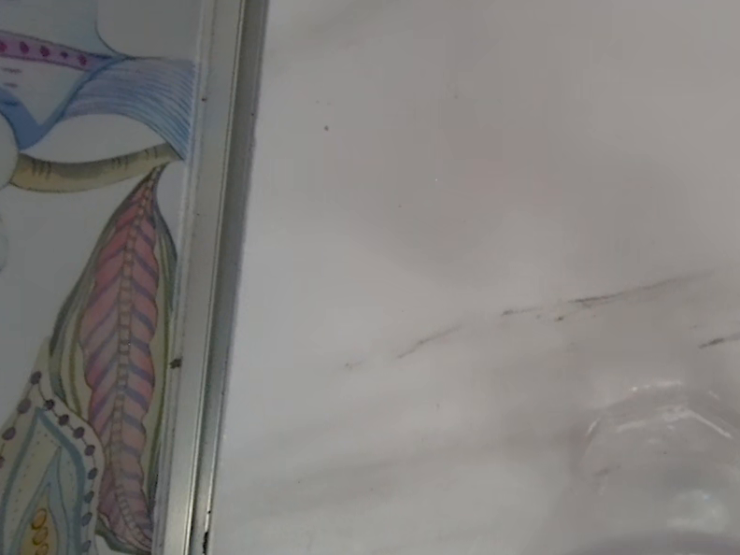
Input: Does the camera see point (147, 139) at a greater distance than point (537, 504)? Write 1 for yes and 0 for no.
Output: 1
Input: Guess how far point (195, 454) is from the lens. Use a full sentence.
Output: The distance between the lens and point (195, 454) is 25 cm.
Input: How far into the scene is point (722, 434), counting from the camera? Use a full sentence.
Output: Point (722, 434) lies at roughly 13 cm from the camera.
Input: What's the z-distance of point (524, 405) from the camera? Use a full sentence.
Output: Looking through the camera, point (524, 405) is about 15 cm away.
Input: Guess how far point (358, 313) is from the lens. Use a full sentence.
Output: The camera sees point (358, 313) at a depth of 16 cm.
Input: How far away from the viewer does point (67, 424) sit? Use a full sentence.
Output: In camera coordinates, point (67, 424) has a depth of 22 cm.
